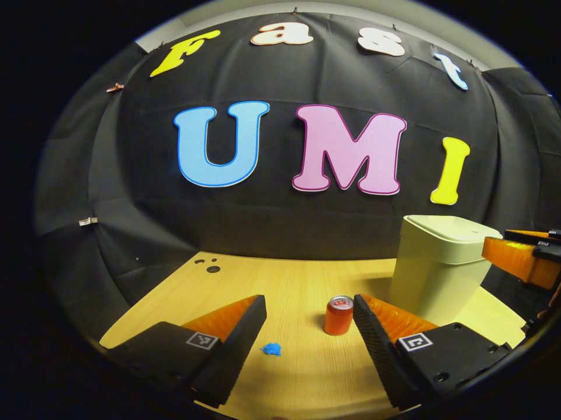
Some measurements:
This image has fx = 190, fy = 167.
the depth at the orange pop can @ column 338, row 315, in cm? ~30.6 cm
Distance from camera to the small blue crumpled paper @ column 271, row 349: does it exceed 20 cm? yes
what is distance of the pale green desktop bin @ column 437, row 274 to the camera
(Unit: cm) ~22.4 cm
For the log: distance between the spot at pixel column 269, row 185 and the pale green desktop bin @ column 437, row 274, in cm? ~52.9 cm
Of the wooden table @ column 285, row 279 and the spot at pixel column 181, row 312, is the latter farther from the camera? no
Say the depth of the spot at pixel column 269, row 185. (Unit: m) ~0.593 m
